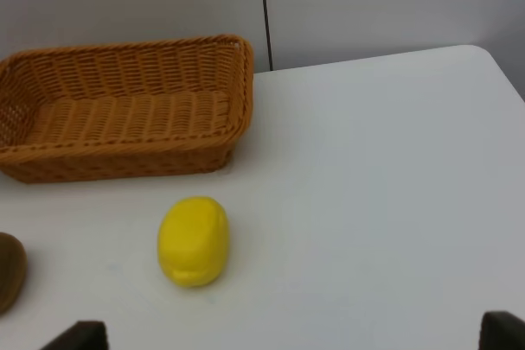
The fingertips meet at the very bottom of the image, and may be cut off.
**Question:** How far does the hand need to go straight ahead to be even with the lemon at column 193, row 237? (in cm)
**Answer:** 28.3

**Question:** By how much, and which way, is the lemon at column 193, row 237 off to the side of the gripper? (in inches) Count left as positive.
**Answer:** 2.8

